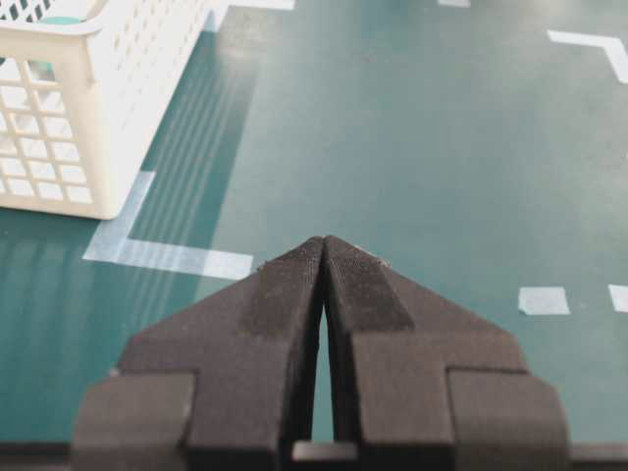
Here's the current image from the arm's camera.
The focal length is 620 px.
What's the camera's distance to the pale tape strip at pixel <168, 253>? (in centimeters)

33.4 cm

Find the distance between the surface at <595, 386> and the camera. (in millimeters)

296 mm

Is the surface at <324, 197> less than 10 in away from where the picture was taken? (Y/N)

N

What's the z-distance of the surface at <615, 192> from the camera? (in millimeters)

398 mm

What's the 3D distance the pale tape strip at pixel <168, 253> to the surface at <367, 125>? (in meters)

0.171 m

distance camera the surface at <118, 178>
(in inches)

13.0 in

